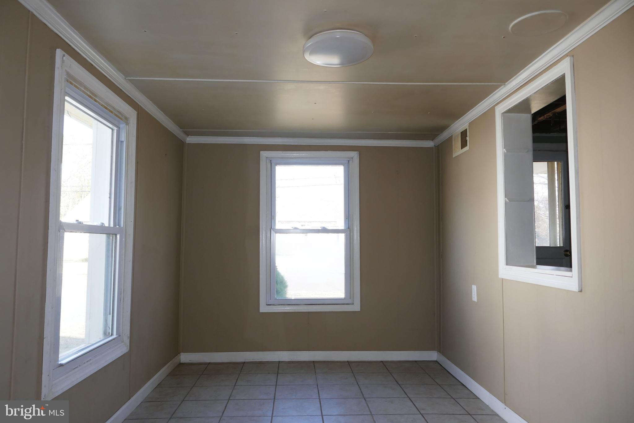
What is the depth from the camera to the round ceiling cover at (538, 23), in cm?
198.0
